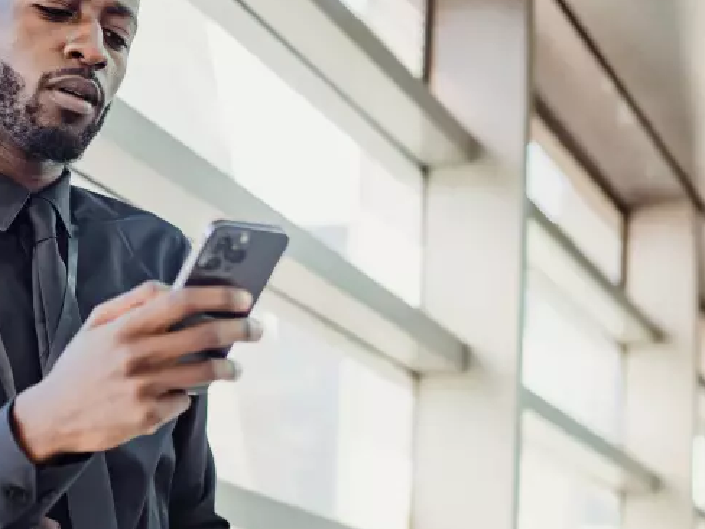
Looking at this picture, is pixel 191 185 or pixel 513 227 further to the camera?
pixel 513 227

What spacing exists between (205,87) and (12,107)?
2.13 meters

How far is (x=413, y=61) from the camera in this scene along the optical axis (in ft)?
17.1

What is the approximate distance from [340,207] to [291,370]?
654mm

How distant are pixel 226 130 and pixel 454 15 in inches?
58.1

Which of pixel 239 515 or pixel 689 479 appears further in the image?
pixel 689 479

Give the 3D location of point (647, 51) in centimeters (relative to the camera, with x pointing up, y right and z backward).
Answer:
(74, 102, -577)

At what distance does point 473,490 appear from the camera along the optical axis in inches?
194

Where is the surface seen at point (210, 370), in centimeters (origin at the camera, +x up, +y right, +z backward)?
(-10, -13, -146)

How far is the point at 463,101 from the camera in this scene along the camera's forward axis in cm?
522

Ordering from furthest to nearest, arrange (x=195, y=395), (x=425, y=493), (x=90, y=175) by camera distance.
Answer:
(x=425, y=493) > (x=90, y=175) > (x=195, y=395)

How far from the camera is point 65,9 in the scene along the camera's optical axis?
5.96 ft

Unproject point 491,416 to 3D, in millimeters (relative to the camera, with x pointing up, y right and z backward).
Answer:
(-457, 414, -4987)

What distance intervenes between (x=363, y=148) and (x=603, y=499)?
2.95m

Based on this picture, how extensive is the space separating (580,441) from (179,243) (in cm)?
435

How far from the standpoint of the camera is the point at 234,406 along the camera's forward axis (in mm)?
3910

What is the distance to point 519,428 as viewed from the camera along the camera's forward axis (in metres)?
4.99

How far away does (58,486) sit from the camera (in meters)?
1.47

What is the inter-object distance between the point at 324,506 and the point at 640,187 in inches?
130

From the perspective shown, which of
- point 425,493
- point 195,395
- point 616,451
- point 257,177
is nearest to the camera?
point 195,395

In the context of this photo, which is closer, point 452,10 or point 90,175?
point 90,175

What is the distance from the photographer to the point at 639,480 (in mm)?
7274

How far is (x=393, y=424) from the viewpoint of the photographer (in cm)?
497
